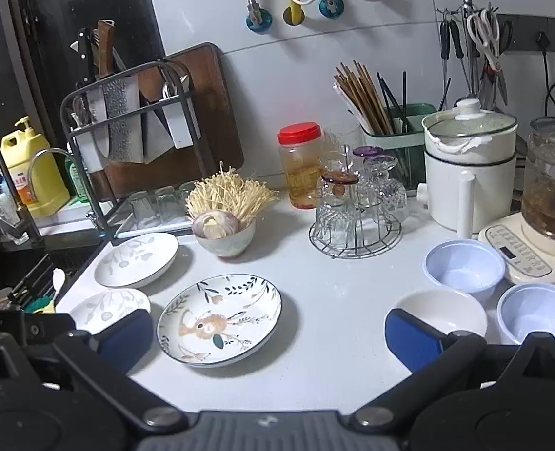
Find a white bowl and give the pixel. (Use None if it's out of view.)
(x=440, y=314)
